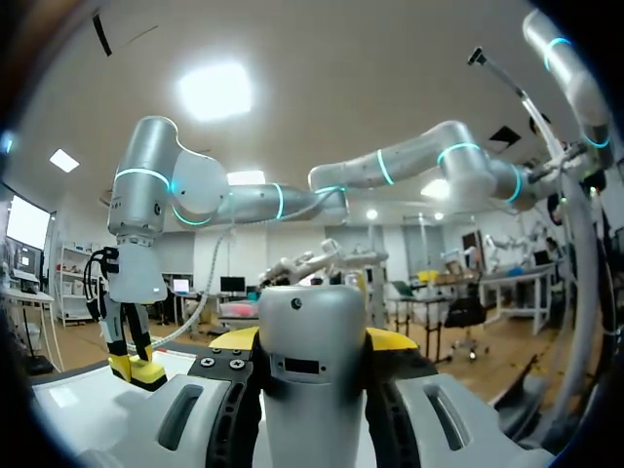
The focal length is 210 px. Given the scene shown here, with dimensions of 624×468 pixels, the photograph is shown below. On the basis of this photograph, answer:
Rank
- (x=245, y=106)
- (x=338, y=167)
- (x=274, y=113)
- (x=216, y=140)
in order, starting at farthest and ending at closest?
(x=216, y=140), (x=274, y=113), (x=245, y=106), (x=338, y=167)

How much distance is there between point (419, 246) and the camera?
4.68m

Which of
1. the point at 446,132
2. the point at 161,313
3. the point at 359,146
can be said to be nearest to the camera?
the point at 446,132

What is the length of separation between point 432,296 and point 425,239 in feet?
9.74

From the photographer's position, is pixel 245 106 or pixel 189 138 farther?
pixel 189 138

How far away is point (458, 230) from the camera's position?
15.509ft

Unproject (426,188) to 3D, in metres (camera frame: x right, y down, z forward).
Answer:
(2.178, -1.046, 3.610)

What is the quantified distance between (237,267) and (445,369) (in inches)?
173.41

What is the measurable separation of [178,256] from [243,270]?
1.74 m

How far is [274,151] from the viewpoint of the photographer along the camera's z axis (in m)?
2.52

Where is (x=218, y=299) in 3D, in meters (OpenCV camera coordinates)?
(-2.123, 1.271, 4.002)

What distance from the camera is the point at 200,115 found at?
1.54 meters

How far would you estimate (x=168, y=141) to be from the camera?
23.0 cm

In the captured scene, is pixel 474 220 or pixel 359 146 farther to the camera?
pixel 474 220

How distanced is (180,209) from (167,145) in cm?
10.9

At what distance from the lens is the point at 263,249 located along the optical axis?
4732 millimetres

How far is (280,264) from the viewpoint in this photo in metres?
1.54

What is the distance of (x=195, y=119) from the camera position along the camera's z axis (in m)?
1.67

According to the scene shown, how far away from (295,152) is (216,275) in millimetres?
3368

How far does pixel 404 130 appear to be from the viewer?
2.15m

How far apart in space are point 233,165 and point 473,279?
4.59 meters

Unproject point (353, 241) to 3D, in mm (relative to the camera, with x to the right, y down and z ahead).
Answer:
(881, 3, 4947)
